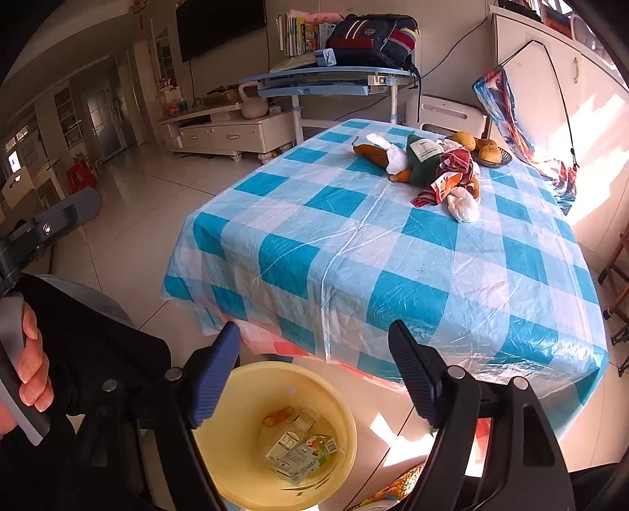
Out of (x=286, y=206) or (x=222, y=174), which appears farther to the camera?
(x=222, y=174)

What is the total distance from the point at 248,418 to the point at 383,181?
0.457 m

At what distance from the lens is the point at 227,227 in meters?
0.239

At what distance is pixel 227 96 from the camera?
1230 millimetres

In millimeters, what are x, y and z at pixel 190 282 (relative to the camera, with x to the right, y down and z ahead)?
(-185, 28, 329)

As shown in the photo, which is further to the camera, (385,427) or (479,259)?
(385,427)

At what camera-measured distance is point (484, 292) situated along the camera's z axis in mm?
155

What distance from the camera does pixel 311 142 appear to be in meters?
0.415

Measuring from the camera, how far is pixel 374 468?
1.175ft

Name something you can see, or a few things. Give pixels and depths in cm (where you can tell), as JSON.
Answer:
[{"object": "green pouch", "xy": [423, 161], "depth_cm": 25.6}, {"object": "red wrapper", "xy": [450, 172], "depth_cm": 22.7}, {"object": "backpack", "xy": [374, 40]}, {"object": "blue-checked tablecloth", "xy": [354, 243], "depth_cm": 20.7}, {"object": "colourful bag", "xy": [506, 118]}, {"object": "yellow bin", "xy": [337, 417]}]

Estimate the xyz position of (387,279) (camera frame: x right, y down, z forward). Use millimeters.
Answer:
(54, 12, 174)

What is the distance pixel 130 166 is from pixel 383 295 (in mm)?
3356

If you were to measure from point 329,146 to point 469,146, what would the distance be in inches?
11.02

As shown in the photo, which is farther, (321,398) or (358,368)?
(321,398)

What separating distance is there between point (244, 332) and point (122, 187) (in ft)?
7.716

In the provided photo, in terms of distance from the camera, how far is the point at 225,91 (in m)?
1.329

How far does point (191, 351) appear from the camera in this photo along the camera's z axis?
59.5 centimetres

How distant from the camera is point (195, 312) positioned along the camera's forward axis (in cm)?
45.7
